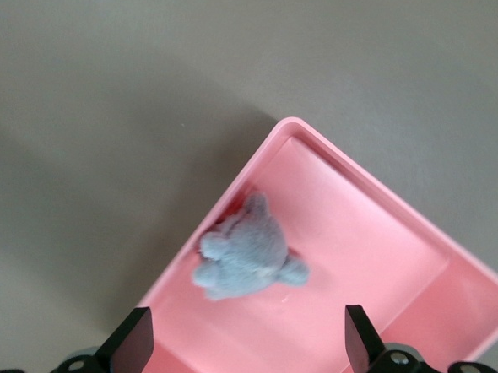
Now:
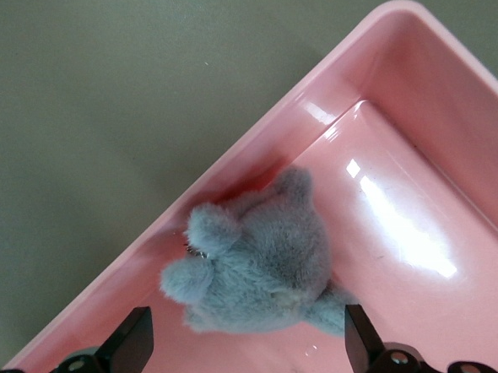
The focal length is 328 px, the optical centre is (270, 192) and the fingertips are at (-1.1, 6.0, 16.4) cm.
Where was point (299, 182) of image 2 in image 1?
[258, 203]
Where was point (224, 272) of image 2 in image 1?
[225, 266]
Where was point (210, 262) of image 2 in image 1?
[216, 262]
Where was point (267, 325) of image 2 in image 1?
[255, 288]
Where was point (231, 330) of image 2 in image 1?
[235, 295]
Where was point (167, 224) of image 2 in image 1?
[189, 247]
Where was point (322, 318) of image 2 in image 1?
[286, 278]
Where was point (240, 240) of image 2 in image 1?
[231, 248]
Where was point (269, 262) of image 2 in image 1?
[249, 255]
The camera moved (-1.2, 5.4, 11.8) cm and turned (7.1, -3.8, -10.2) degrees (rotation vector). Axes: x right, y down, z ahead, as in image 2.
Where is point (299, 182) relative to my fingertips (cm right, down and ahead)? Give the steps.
Match in image 1: (258, 203)
Lens distortion: small
Corrected for the turn = (258, 203) rotated by (-7.1, 3.8, 10.2) degrees = (274, 243)
Shift in y = 243 − 182 = 61 px
Pixels from centre = 243 − 192 = 51 px
Depth = (focal length × move down − pixels from centre × move ahead) ÷ shift = (328 × 5.4 − 51 × 11.8) ÷ 61 = (1771.2 − 601.8) ÷ 61 = 1169.4 ÷ 61 = 19.2 cm
Right of the camera = (x − centre x) × depth ÷ focal length = (299 − 270) × 19.2 ÷ 328 = 1.7 cm
Down from the camera = (y − centre y) × depth ÷ focal length = (182 − 192) × 19.2 ÷ 328 = -0.6 cm
From the fingertips = (right, down, depth) − fingertips = (1.7, -0.6, 19.2) − (-1.1, 6.0, 16.4) = (2.8, -6.6, 2.8) cm
Between the fingers? no
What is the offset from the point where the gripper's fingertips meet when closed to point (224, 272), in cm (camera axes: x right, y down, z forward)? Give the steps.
Match in image 1: (225, 266)
Lens distortion: small
Corrected for the turn = (225, 266) rotated by (-7.1, 3.8, 10.2) degrees = (229, 302)
Shift in y = 302 − 272 = 30 px
Pixels from centre = 302 − 192 = 110 px
Depth = (focal length × move down − pixels from centre × move ahead) ÷ shift = (328 × 5.4 − 110 × 11.8) ÷ 30 = (1771.2 − 1298) ÷ 30 = 473.2 ÷ 30 = 15.8 cm
Right of the camera = (x − centre x) × depth ÷ focal length = (224 − 270) × 15.8 ÷ 328 = -2.2 cm
Down from the camera = (y − centre y) × depth ÷ focal length = (272 − 192) × 15.8 ÷ 328 = 3.9 cm
From the fingertips = (right, down, depth) − fingertips = (-2.2, 3.9, 15.8) − (-1.1, 6.0, 16.4) = (-1.1, -2.1, -0.6) cm
Between the fingers? no
